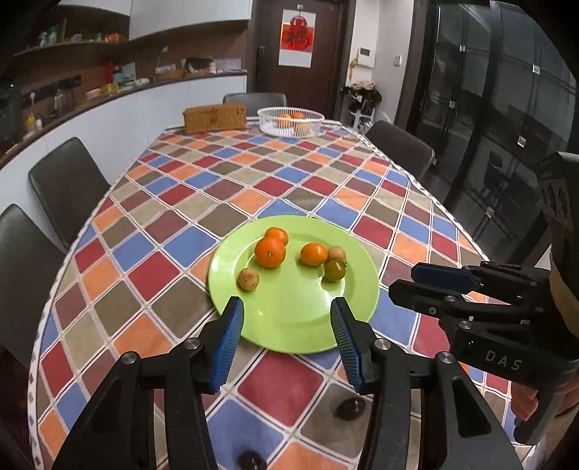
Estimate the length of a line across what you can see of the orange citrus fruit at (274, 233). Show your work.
Real size ≈ 3.3 cm
Endpoints: (267, 230), (288, 239)
Apparent size = sqrt((288 - 267)^2 + (239 - 230)^2) = 23 px
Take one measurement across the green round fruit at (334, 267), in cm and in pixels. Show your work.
Real size ≈ 3.0 cm
Endpoints: (334, 259), (334, 282)
Apparent size = 282 - 259 = 23 px
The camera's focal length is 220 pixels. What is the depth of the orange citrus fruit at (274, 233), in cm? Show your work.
Distance = focal length * real size / apparent size = 220 * 3.3 / 23 = 31.6 cm
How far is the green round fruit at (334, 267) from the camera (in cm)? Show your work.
Distance = focal length * real size / apparent size = 220 * 3.0 / 23 = 28.7 cm
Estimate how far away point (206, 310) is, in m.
0.252
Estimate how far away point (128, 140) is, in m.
1.168
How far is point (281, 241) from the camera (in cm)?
29.6
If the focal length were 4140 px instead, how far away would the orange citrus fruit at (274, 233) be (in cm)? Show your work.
Distance = focal length * real size / apparent size = 4140 * 3.3 / 23 = 594.0 cm
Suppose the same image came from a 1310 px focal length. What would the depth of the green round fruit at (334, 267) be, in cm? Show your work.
Distance = focal length * real size / apparent size = 1310 * 3.0 / 23 = 170.9 cm
